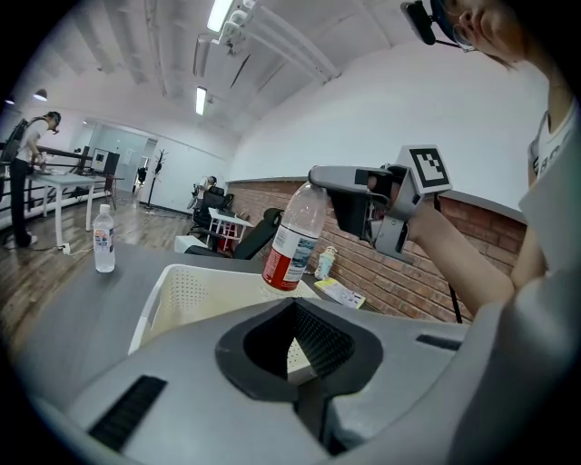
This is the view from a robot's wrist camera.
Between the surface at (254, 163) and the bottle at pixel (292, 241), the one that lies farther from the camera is the surface at (254, 163).
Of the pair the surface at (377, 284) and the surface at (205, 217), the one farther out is the surface at (205, 217).
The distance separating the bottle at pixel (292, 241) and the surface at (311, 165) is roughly 1.07m.
